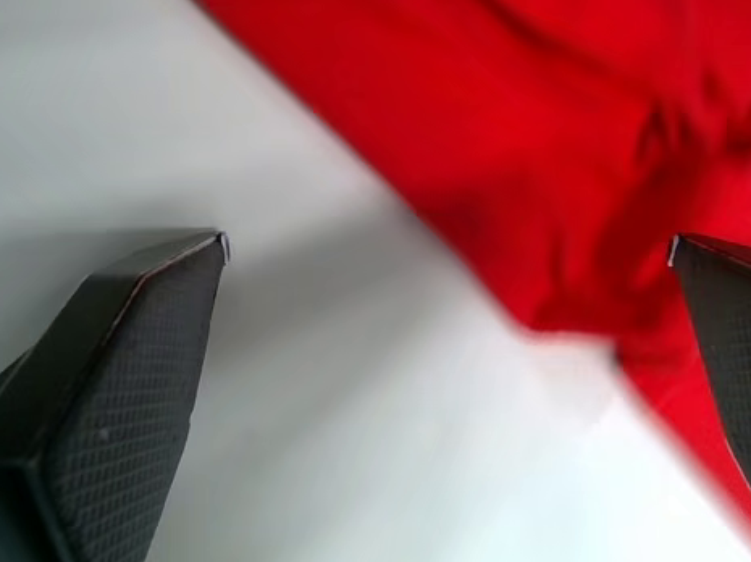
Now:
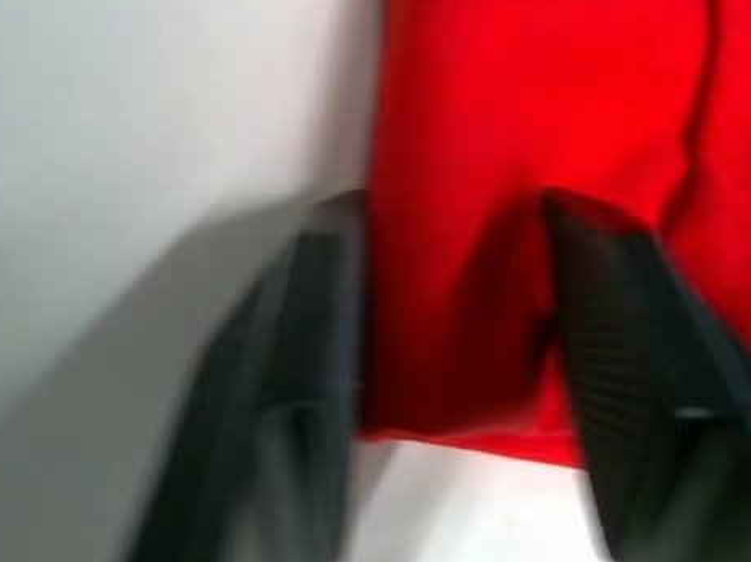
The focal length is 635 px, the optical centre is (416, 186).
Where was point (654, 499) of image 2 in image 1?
on the gripper
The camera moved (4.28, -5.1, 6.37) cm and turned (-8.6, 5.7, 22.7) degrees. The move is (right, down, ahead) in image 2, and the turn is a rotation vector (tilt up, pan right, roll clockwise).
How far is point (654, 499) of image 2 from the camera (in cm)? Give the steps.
In image 1: it moves with the camera, so can't triangulate
Depth by eye: about 6.3 cm
